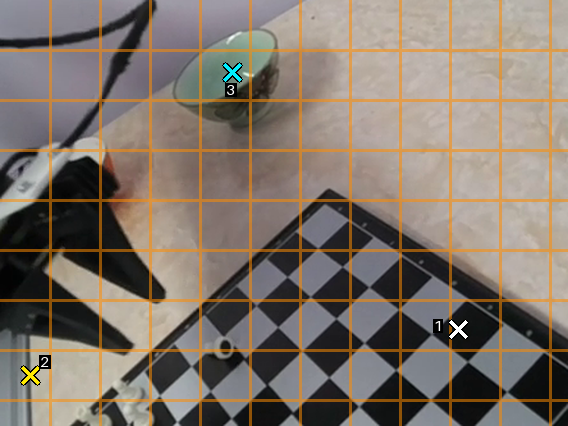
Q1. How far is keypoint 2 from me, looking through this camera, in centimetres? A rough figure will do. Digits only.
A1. 57

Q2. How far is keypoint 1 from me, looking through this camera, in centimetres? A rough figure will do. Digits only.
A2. 38

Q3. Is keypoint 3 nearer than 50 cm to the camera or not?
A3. No

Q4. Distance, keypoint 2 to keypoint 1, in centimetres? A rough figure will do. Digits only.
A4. 40

